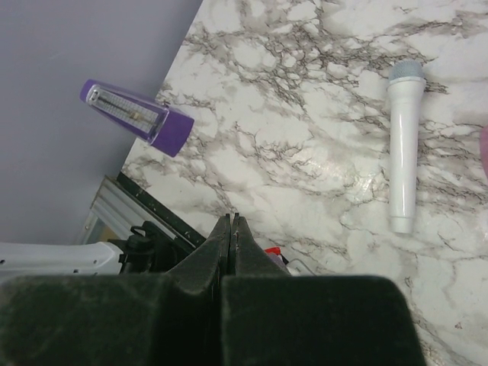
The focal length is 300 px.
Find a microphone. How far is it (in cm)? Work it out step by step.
Position in the image: (407, 81)
Opposite edges: (394, 232), (408, 60)
Apparent size = sqrt((408 - 394)^2 + (232 - 60)^2) = 173 px
True size: about 23.1 cm
Distance from the camera = focal length * true size / apparent size = 300 * 23.1 / 173 = 40.1 cm
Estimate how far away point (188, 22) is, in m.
0.729
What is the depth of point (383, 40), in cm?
46.4
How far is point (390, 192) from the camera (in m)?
0.403
